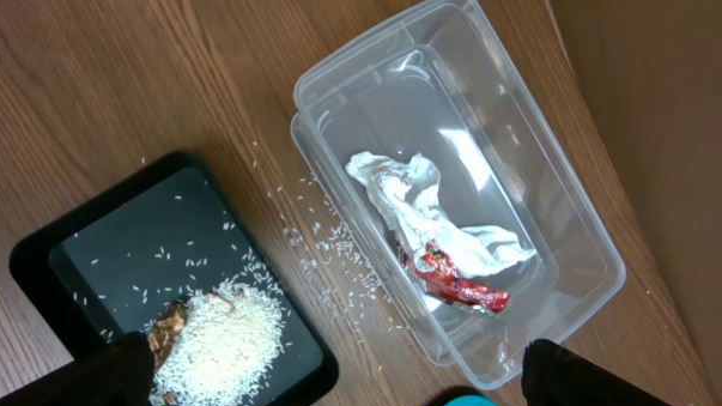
Input: Distance, please: fingertips to the black tray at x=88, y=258.
A: 36.5 cm
B: 18.6 cm
Output: A
